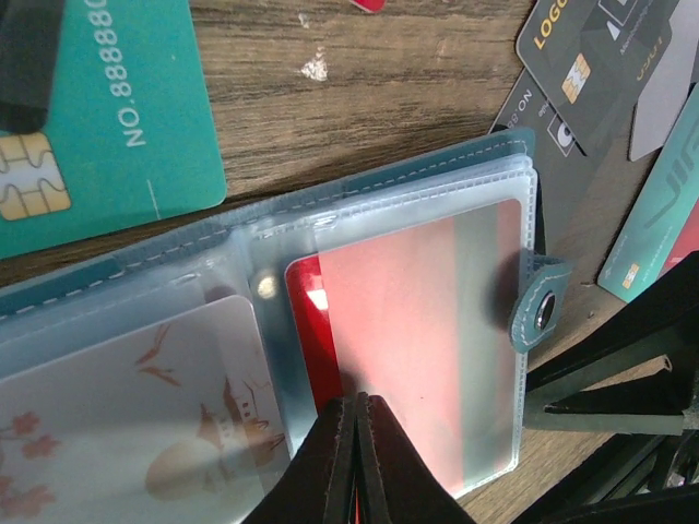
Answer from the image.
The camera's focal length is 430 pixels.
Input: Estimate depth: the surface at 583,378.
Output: 13.1 cm
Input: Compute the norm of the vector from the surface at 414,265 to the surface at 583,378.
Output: 8.1 cm
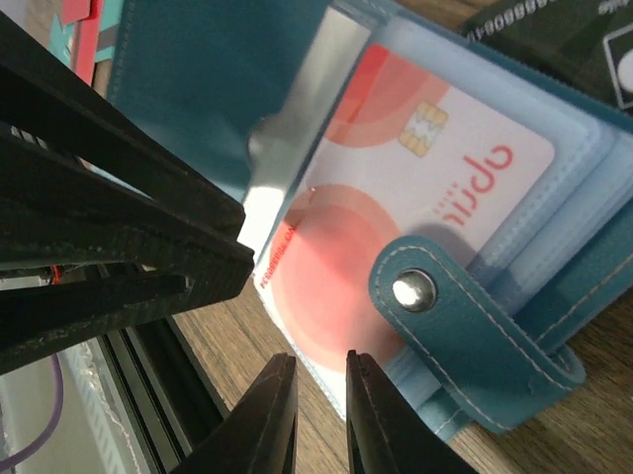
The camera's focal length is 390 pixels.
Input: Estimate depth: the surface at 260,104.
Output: 12.3 cm
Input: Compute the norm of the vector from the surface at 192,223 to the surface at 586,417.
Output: 9.4 cm
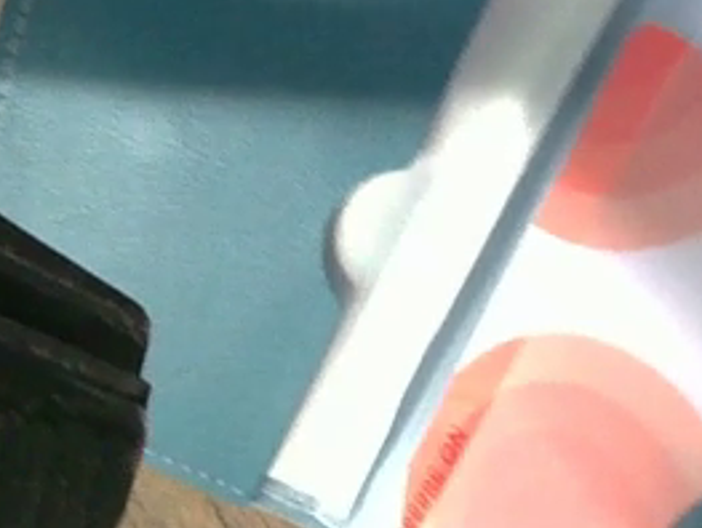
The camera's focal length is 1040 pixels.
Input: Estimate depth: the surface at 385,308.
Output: 14.5 cm
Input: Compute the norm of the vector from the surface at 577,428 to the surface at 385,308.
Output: 3.5 cm
